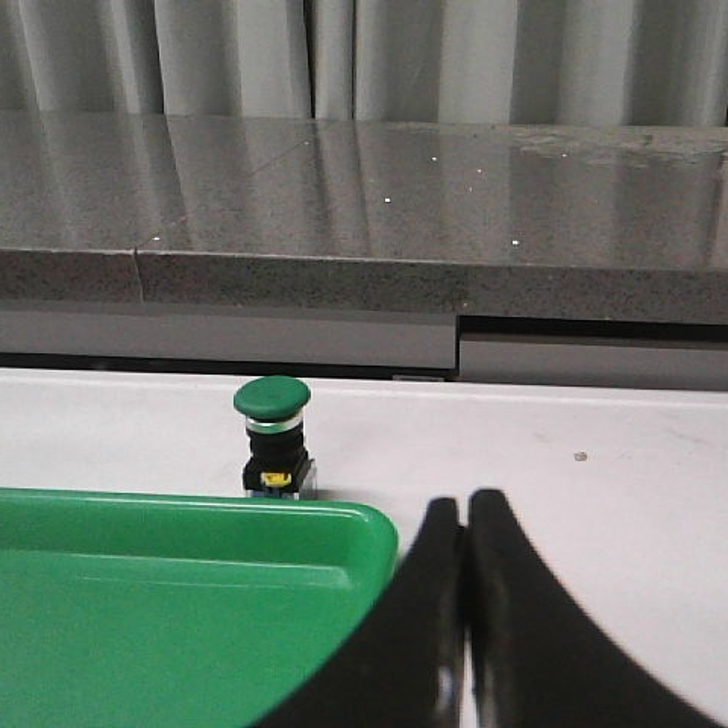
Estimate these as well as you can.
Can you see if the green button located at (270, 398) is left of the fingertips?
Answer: Yes.
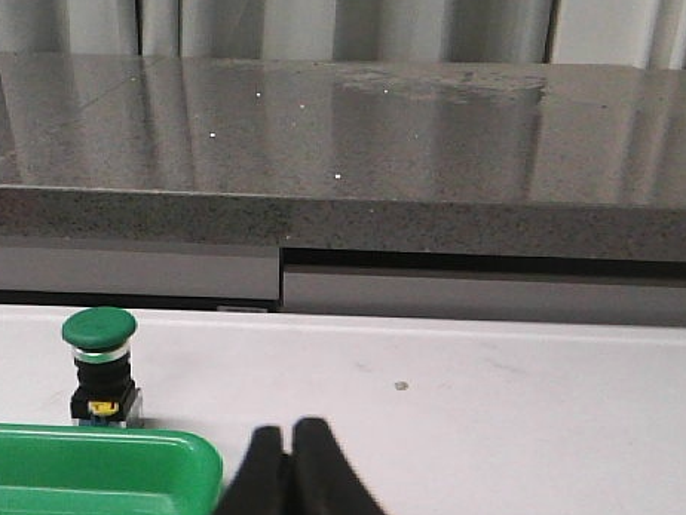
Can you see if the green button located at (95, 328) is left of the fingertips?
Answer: Yes.
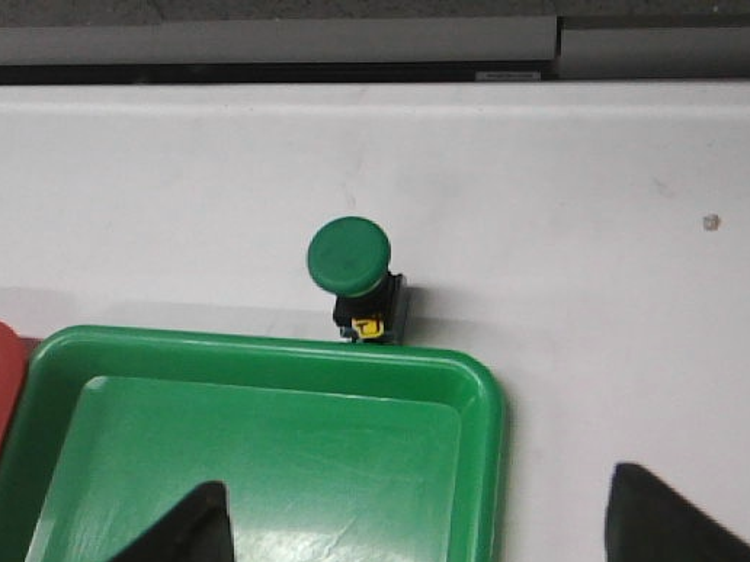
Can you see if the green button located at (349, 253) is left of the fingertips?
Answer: Yes.
